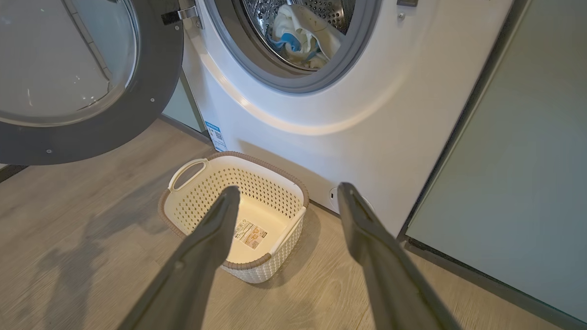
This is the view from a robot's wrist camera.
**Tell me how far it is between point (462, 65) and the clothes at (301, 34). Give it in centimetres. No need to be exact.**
34 centimetres

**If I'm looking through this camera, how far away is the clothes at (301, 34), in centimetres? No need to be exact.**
49 centimetres

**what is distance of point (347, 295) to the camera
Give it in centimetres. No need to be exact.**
49 centimetres

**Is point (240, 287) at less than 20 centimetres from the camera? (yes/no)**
No

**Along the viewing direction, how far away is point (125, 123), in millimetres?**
469 millimetres

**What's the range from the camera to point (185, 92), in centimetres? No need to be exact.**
66 centimetres

